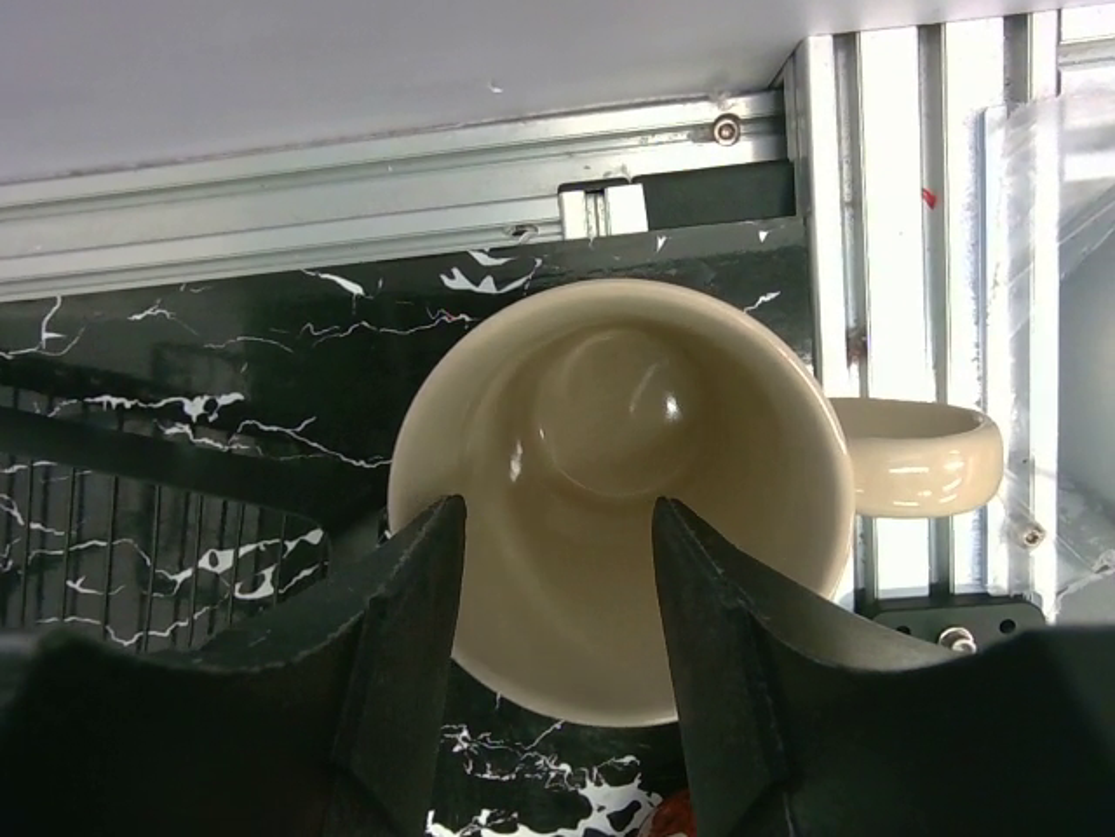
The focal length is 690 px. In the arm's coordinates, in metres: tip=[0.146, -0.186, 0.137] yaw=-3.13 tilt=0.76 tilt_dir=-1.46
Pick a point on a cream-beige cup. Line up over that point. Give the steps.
Cream-beige cup: pixel (605, 396)
Going straight down, the gripper lands at: (590, 441)
Error right in the picture ≈ 0.005 m
Error up in the picture ≈ 0.017 m
Picture right, in the arm's axes = (cos(yaw), sin(yaw)) = (cos(-3.13), sin(-3.13)) = (-1.000, -0.012)
Picture up, in the arm's axes = (-sin(yaw), cos(yaw)) = (0.012, -1.000)
Move = error right × picture right + error up × picture up = 0.005 × (-1.000, -0.012) + 0.017 × (0.012, -1.000) = (-0.005, -0.017) m
New position = tip + move = (0.146, -0.186) + (-0.005, -0.017) = (0.141, -0.203) m
Distance to move = √((-0.005)² + (-0.017)²) = 0.018 m
Lined up to begin with (within 0.02 m)? 0.018 < 0.02, so yes
